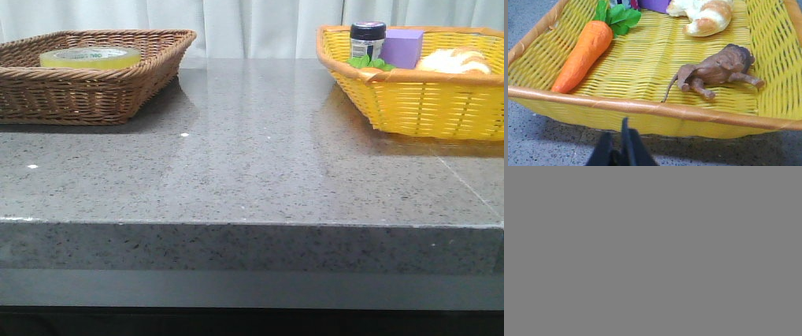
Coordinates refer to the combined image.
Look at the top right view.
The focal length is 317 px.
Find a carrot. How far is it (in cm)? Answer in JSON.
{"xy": [584, 53], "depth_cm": 38.1}
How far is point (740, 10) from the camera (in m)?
0.486
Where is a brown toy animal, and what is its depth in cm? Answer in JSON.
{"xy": [715, 71], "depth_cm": 33.8}
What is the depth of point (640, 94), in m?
0.351
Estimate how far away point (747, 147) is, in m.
0.298
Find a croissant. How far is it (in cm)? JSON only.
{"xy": [702, 8], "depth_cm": 43.2}
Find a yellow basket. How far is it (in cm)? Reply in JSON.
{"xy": [634, 108], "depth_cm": 24.9}
